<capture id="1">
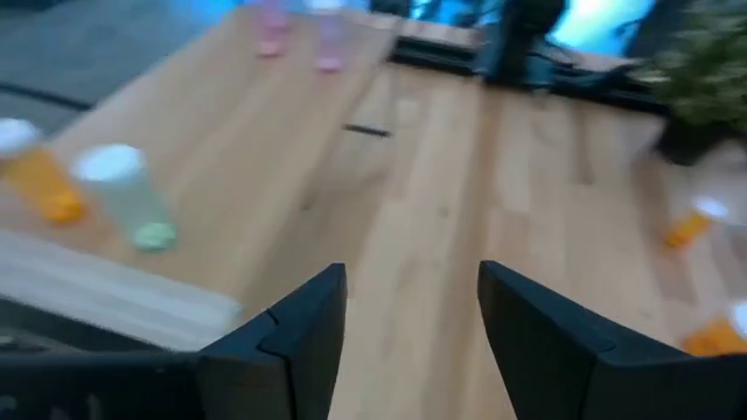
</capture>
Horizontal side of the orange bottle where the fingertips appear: right
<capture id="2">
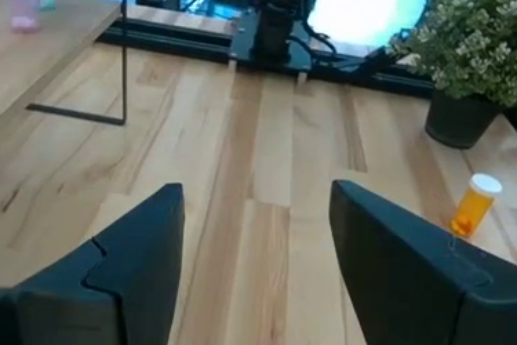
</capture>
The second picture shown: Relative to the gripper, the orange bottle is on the right.
